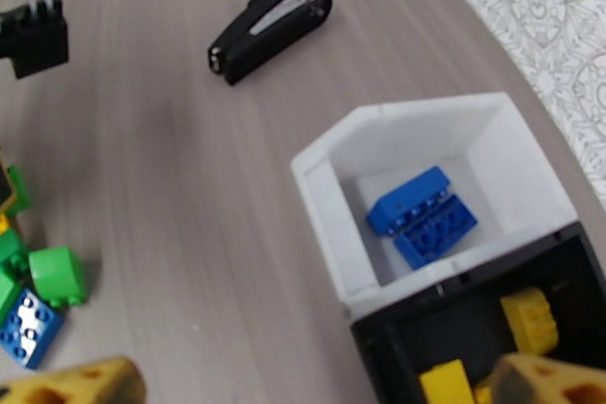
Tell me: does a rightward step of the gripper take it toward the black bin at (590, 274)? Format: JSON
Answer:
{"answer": true}
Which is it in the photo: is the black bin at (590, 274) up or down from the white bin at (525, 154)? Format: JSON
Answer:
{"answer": "down"}
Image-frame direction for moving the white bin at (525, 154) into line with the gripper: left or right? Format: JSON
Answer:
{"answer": "left"}
